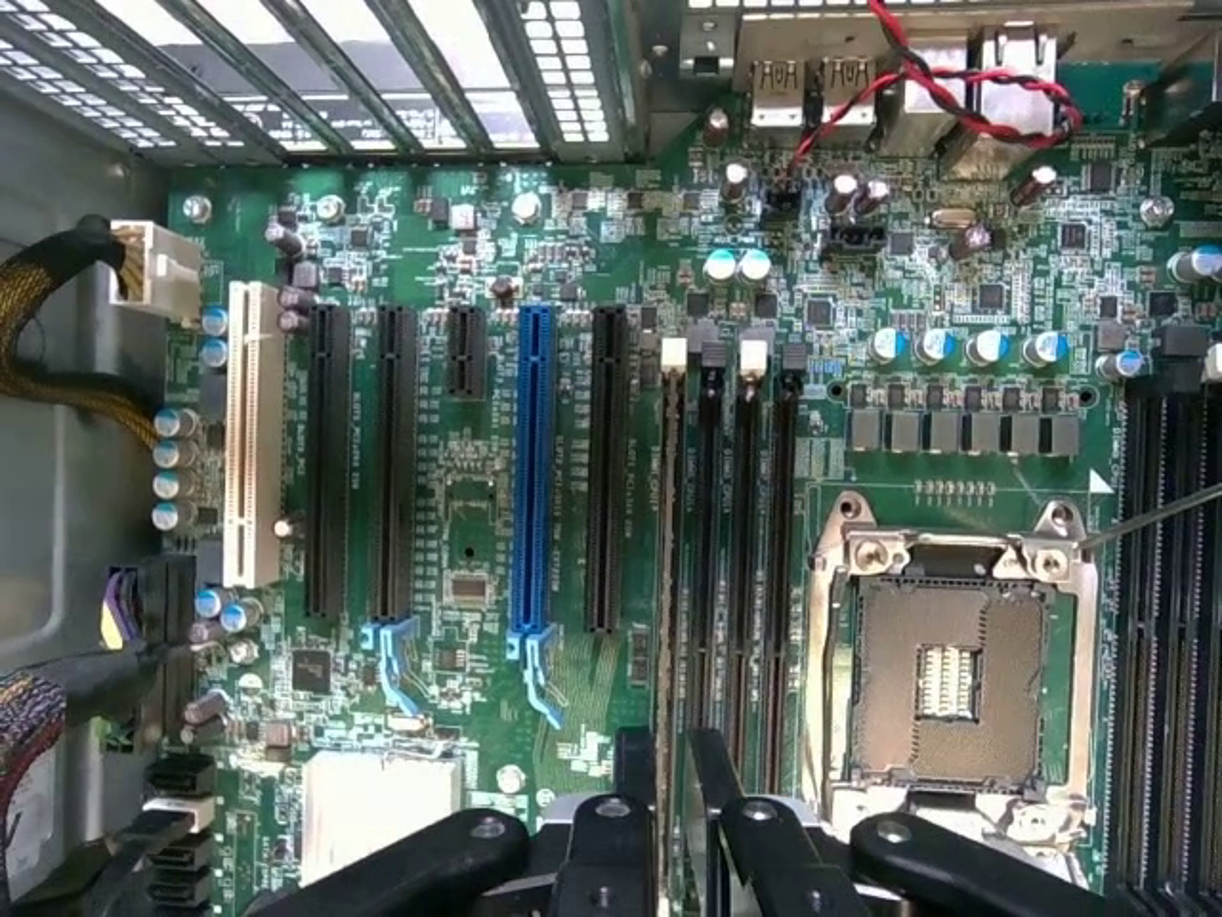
How wide is the square CPU socket located at 951,679, for grasping purposes? Tell me briefly.
Answer:
49 millimetres wide.
Let me check the distance from the square CPU socket located at 951,679 to the ram located at 671,574. Answer in a sentence.
Answer:
My estimate is 82 millimetres.
please estimate depth for the green motherboard located at 459,574
Tell me briefly.
Answer:
Roughly 220 millimetres from the viewpoint.
